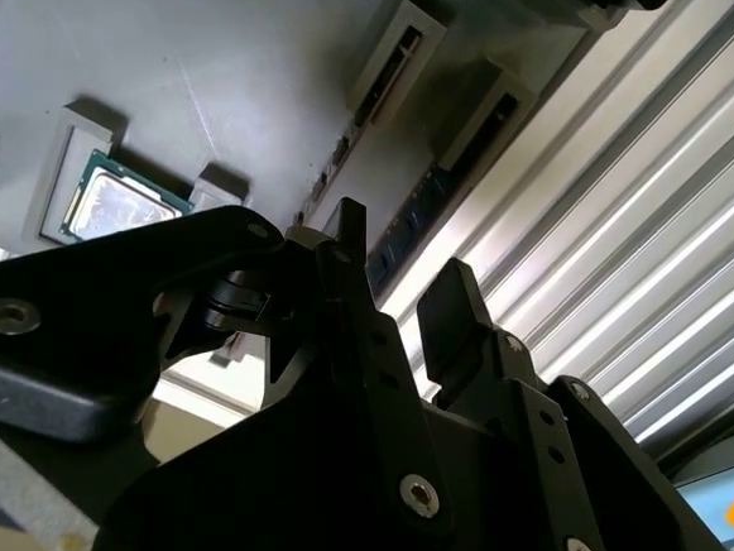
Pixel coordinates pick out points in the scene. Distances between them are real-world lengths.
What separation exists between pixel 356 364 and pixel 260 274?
35 millimetres

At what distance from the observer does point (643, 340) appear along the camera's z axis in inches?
9.48

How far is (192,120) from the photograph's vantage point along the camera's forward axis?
0.578 feet

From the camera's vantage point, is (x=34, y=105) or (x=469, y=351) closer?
(x=469, y=351)

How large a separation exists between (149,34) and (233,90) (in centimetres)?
3.0

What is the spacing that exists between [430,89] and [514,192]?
0.06 meters

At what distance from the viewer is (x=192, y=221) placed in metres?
0.10

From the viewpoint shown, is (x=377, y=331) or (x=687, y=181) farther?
(x=687, y=181)

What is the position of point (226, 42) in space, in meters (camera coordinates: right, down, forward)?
(-0.046, -0.077, 0.163)

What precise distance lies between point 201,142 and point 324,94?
0.05 metres

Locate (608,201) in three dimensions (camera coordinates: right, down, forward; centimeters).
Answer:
(10.0, -3.0, 20.3)

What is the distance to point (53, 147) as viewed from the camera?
0.17 metres

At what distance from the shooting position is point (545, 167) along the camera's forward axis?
0.642 feet

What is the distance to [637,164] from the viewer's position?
19.6cm

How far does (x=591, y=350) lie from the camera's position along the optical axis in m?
0.24

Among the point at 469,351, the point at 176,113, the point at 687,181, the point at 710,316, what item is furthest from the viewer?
the point at 710,316

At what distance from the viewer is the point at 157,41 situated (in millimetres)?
163

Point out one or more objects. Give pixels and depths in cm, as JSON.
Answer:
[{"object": "ram", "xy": [412, 226], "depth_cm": 18.1}]
